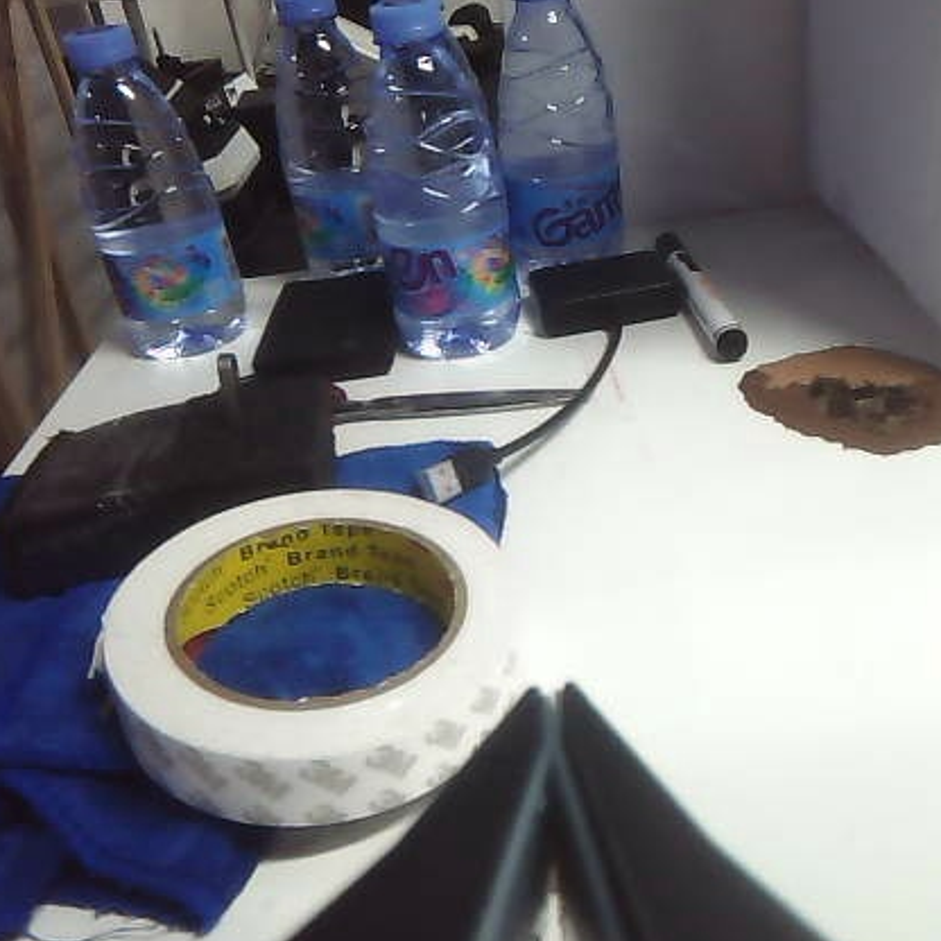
If I poke the tape roll on its right side, will it slide toward the centre of the photo?
no

From which side should air be blown at the tape roll to move it toward the photo's middle, left or right?
left

